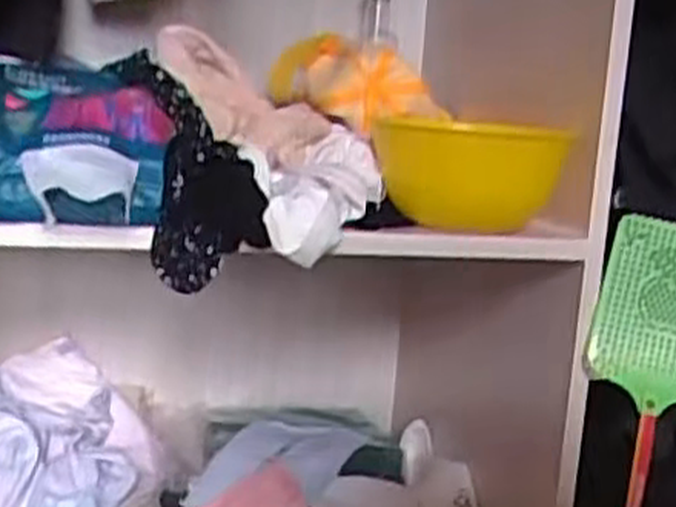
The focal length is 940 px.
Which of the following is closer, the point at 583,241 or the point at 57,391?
the point at 583,241

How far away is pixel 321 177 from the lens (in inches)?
35.50

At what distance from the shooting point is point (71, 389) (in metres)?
1.347

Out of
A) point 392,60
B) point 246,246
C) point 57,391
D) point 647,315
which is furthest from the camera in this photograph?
point 57,391

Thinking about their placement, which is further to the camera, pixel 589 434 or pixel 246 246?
pixel 589 434

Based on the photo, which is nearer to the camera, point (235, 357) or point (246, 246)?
point (246, 246)

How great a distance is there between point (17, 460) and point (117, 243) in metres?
0.503

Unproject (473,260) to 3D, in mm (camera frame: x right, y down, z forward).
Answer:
(133, 7, 923)

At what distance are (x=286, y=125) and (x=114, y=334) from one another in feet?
1.578

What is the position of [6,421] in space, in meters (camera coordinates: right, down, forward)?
(-0.408, 0.208, 1.180)

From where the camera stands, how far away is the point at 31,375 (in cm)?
132.9

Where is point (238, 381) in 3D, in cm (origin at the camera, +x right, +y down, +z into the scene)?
(-14.9, 19.3, 142.8)

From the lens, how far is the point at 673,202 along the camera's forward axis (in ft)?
2.996

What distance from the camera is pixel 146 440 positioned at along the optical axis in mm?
1314

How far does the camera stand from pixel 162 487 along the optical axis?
4.047 ft

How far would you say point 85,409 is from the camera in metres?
1.249

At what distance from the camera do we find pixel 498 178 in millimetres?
924

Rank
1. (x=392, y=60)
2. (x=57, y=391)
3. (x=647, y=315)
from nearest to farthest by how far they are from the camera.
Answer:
1. (x=647, y=315)
2. (x=392, y=60)
3. (x=57, y=391)

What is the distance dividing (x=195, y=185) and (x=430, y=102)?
435mm

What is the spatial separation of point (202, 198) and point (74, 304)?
500 millimetres

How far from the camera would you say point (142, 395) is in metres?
1.431

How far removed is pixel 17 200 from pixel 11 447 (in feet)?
1.796

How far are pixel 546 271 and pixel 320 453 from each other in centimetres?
40.0
